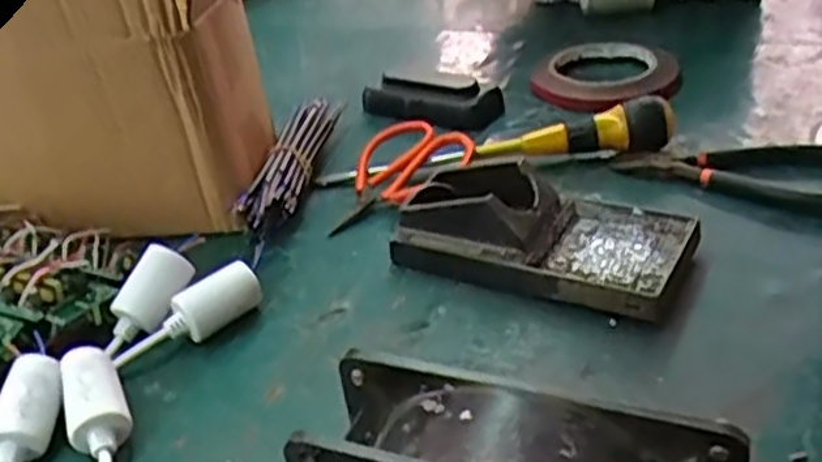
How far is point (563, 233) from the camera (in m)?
0.451
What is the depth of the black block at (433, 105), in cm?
64.7
